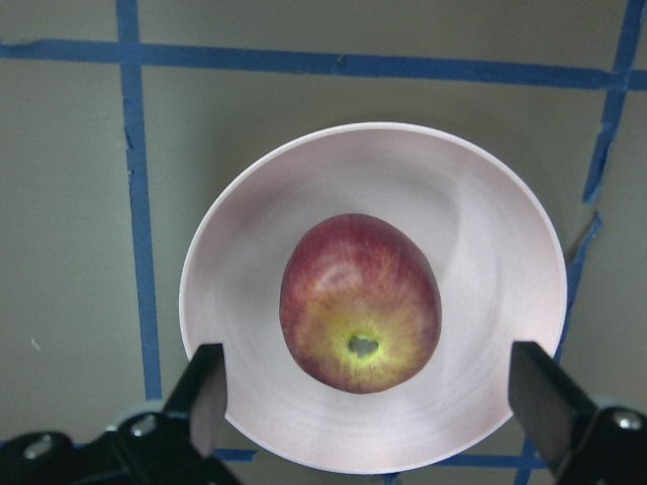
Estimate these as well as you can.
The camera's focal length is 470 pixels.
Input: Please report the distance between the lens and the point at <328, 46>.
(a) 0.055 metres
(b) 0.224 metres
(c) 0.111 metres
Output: b
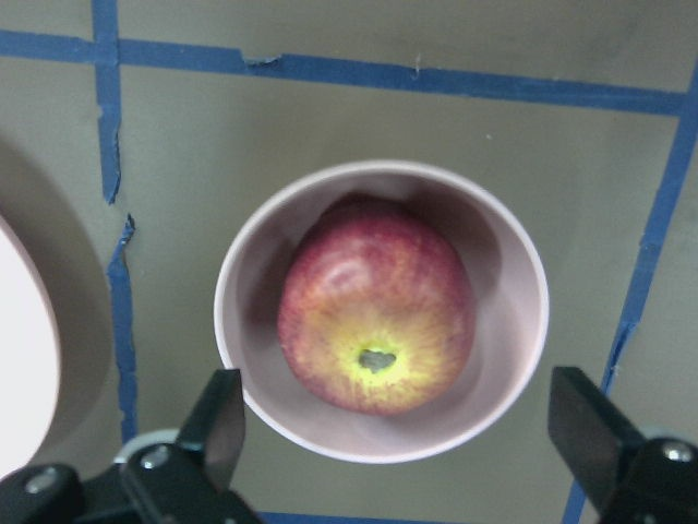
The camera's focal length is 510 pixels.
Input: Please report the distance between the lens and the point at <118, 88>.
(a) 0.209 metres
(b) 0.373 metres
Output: a
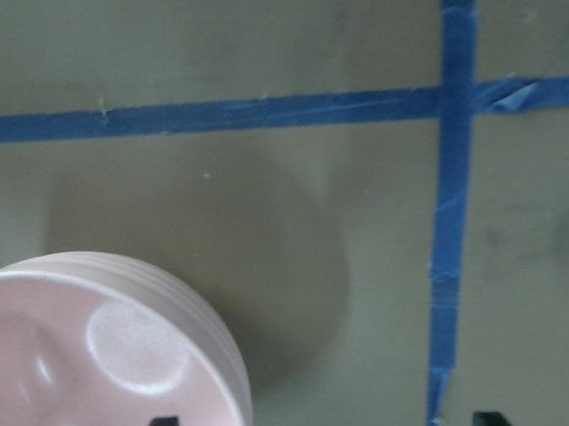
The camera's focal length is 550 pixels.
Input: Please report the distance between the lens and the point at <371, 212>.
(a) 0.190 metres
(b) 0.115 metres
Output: a
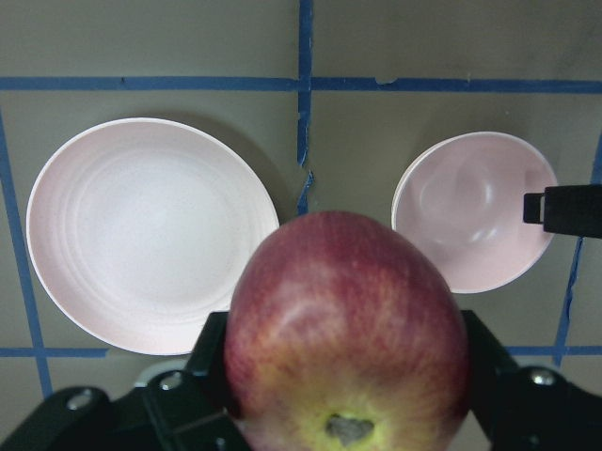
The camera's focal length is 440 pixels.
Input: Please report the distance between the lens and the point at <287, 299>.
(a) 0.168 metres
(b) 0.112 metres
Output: b
